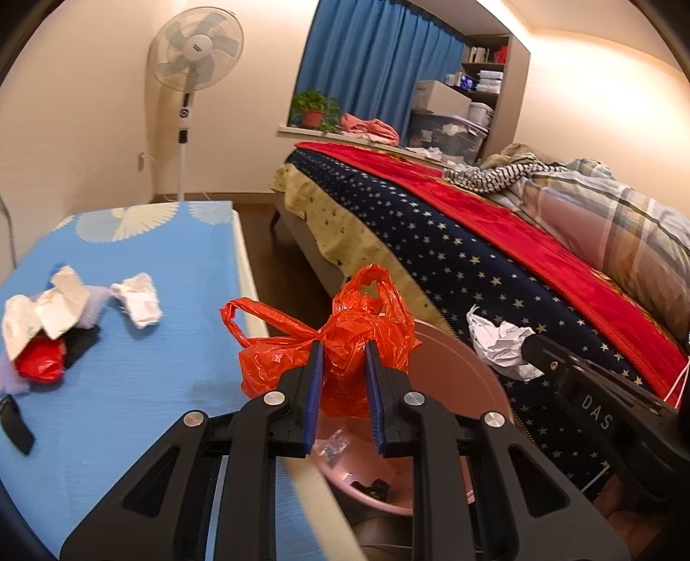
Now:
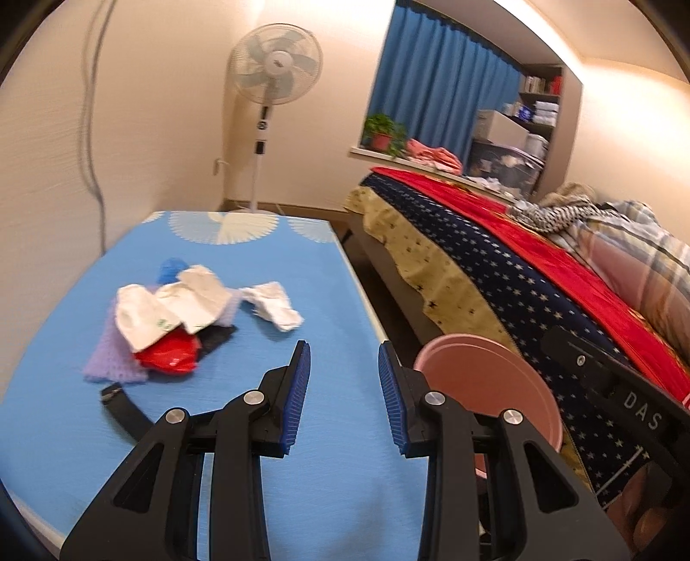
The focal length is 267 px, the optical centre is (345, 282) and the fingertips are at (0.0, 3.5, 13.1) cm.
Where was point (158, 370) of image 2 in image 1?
[31, 379]
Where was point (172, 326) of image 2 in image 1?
[34, 333]
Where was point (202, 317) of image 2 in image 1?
[66, 321]
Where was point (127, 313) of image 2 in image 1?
[9, 324]
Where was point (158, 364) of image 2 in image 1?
[31, 373]
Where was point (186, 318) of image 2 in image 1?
[48, 323]
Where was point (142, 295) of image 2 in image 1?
[21, 305]
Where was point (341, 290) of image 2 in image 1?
[221, 274]
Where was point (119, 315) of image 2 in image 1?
[4, 327]
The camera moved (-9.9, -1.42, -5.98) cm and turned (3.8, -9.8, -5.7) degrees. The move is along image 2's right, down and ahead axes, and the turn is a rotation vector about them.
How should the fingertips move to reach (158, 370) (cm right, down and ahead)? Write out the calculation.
Same point in image 1: (31, 379)
Lens distortion: too large to triangulate
Depth ≈ 19.3 cm
Right of the camera ≈ -17.5 cm
Down from the camera ≈ 8.2 cm
Offset = (right, down, depth) - fingertips = (-17.5, 8.2, 19.3) - (0.0, 3.5, 13.1) = (-17.5, 4.7, 6.2) cm
Between the fingers? no
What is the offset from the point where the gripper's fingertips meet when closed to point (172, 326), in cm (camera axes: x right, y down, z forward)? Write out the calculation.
Same point in image 1: (34, 333)
Lens distortion: too large to triangulate
Depth ≈ 20.7 cm
Right of the camera ≈ -16.1 cm
Down from the camera ≈ 4.1 cm
Offset = (right, down, depth) - fingertips = (-16.1, 4.1, 20.7) - (0.0, 3.5, 13.1) = (-16.1, 0.6, 7.6) cm
Between the fingers? no
